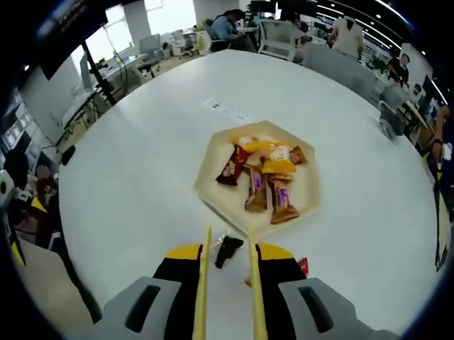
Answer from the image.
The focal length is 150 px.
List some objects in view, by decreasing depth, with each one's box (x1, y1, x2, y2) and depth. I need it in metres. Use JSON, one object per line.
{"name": "yellow snack packet", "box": [231, 134, 259, 153], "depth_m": 0.258}
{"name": "brown wrapped snack bar", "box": [290, 146, 307, 165], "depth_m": 0.253}
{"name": "brown wrapped snack bar", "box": [216, 144, 251, 186], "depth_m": 0.240}
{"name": "beige hexagonal tray", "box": [195, 121, 321, 238], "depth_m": 0.232}
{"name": "yellow snack packet", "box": [262, 144, 297, 174], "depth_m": 0.226}
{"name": "brown wrapped snack bar", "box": [244, 164, 267, 212], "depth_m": 0.210}
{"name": "brown wrapped snack bar", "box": [268, 178, 299, 224], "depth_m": 0.198}
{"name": "dark red snack packet", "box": [298, 258, 309, 277], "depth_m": 0.173}

